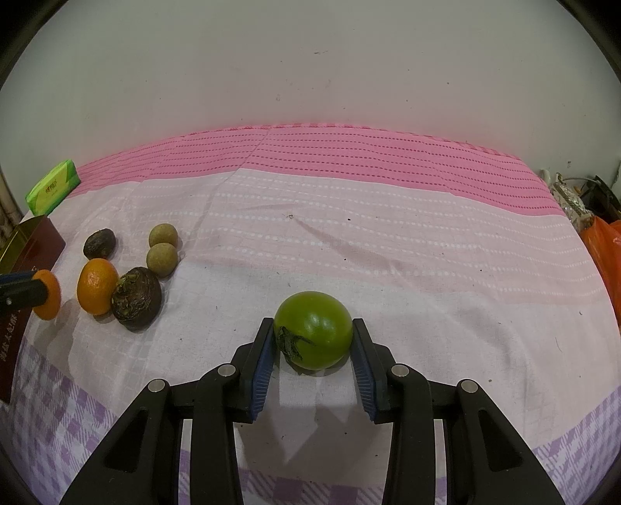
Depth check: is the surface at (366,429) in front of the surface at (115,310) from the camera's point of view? yes
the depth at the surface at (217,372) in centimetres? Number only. 7.4
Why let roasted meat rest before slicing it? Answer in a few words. To keep the juices in.
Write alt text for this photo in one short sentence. A black gripper surrounds a round green fruit on a pink and white cloth, with other small fruits to the left.
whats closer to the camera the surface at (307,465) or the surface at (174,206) surface at (307,465)
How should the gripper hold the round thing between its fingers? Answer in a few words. Gently, without squeezing hard.
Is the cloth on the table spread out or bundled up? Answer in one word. Spread
